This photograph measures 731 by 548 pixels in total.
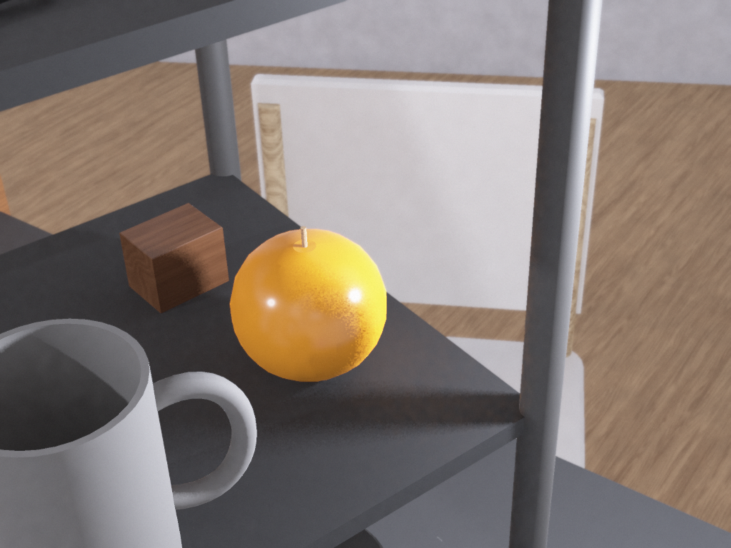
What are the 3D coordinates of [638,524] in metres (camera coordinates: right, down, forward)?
(0.190, 0.174, 0.791)

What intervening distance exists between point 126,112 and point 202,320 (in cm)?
264.2

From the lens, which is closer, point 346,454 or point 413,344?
point 346,454

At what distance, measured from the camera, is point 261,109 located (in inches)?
54.37

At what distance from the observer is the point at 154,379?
55.1cm

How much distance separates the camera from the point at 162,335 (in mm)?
579

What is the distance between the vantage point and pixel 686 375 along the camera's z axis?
2.191m

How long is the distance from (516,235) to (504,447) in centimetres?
62.7

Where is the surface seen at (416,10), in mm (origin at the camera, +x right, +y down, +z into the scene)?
(142, -735, 3166)

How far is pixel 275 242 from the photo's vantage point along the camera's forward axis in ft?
1.726

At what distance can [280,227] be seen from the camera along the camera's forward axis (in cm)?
65.6

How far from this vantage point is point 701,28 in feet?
10.101

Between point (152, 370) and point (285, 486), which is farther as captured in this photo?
point (152, 370)

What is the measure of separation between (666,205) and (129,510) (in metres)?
2.416

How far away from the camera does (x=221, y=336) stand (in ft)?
1.891

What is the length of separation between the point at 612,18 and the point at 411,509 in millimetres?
2530

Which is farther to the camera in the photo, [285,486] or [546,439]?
[546,439]
